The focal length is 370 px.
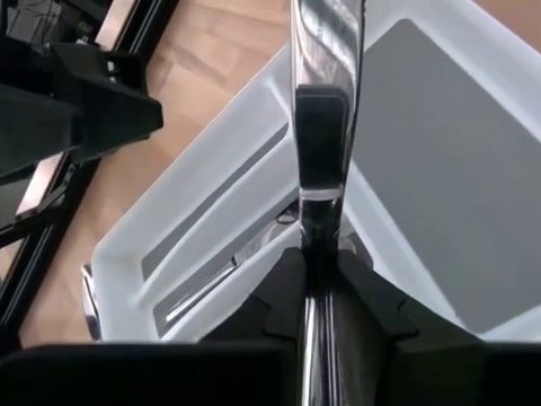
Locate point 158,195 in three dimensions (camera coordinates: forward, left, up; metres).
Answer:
(0.353, 0.106, 0.007)

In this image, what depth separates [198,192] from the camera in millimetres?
367

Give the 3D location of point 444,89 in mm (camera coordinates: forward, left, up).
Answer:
(247, -119, 78)

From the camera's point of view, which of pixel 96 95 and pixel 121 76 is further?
pixel 121 76

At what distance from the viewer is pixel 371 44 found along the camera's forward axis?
11.39 inches

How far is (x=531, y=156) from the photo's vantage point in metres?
0.21

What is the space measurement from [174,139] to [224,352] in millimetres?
415

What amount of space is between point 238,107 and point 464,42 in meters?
0.17

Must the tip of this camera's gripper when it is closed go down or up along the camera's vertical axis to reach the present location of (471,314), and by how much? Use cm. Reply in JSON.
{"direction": "down", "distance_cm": 4.6}

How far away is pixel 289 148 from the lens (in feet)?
0.90

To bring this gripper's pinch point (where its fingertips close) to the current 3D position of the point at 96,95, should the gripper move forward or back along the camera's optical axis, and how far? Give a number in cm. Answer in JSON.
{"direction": "forward", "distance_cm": 6.3}

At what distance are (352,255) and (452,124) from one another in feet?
0.61

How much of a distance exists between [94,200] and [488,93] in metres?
0.48

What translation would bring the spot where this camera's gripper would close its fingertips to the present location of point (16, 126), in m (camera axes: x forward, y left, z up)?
(0.020, 0.102, 0.045)

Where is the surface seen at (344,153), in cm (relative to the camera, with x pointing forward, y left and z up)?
(9.8, -2.0, 1.3)

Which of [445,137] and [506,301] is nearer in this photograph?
[506,301]

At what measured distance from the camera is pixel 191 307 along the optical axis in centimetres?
34.3

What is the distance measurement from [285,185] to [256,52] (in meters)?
0.15

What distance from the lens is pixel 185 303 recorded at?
348mm

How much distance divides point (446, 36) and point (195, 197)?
0.843ft

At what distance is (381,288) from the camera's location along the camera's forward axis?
76mm

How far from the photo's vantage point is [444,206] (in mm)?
232

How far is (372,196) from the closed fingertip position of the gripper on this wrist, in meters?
0.16

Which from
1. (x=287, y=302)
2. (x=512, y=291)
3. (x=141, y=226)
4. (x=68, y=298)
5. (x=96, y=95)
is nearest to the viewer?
(x=287, y=302)

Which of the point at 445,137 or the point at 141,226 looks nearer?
the point at 445,137

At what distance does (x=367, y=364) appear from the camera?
73mm

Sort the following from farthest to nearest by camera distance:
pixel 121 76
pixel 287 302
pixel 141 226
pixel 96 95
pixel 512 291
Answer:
pixel 141 226 > pixel 121 76 > pixel 512 291 > pixel 96 95 > pixel 287 302
